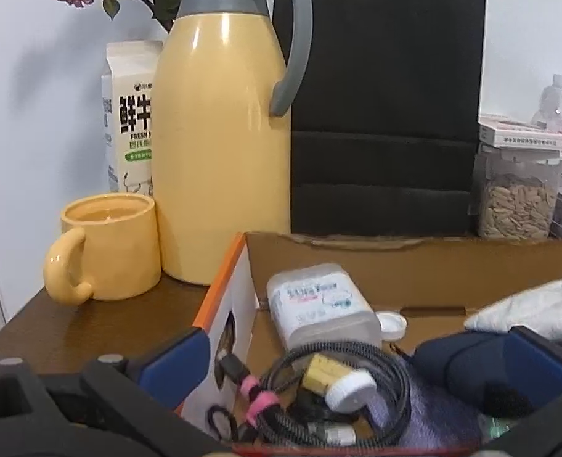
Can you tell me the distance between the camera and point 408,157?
52.7 cm

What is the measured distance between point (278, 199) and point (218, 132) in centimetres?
9.0

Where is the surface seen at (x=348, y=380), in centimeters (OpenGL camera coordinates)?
(3.5, -8.4, -24.3)

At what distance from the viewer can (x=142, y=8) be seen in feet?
1.975

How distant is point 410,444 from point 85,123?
25.39 inches

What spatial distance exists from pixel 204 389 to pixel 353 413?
0.086m

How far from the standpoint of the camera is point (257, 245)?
370 mm

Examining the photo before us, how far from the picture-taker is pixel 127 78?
46.2 cm

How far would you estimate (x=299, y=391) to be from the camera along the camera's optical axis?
0.251 metres

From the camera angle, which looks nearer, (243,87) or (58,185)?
(243,87)

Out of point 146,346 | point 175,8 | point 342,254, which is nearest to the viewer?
point 146,346

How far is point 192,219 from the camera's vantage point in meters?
0.417

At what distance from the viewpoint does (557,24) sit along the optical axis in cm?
54.8

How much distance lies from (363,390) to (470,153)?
1.228 ft

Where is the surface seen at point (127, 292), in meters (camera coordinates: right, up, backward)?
(-0.144, -0.058, -0.409)

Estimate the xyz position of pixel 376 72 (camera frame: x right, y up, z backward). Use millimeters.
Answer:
(108, 182, -506)

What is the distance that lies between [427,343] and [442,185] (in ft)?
0.968

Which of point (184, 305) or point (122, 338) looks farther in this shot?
point (184, 305)

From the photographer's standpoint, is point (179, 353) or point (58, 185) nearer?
point (179, 353)

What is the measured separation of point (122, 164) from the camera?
48.9 centimetres

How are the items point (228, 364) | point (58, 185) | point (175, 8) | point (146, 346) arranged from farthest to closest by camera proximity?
point (58, 185), point (175, 8), point (146, 346), point (228, 364)

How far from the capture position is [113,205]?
1.478 feet

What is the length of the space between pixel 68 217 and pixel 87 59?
0.344 m
